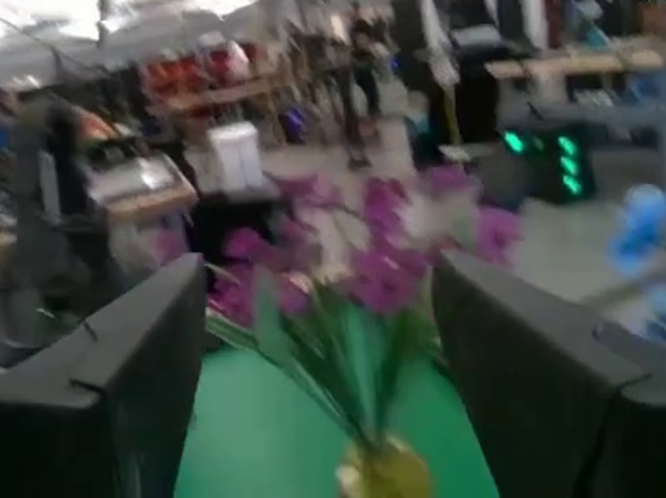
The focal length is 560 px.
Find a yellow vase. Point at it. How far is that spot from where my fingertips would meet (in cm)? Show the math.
Where the fingertips would meet: pixel (313, 279), depth ~ 10.9 cm
Yellow vase: pixel (386, 473), depth ~ 40.8 cm
Forward = object depth - fingertip depth = 40.8 - 10.9 = 29.9 cm
Right of the fingertips ~ 8.3 cm
Down from the fingertips ~ 19.4 cm
Total distance = sqrt(forward**2 + right**2 + down**2) = sqrt(29.9**2 + 8.3**2 + 19.4**2) = 36.6 cm
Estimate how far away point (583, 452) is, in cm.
6.3
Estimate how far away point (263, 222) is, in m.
2.76
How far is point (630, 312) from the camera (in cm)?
207.1
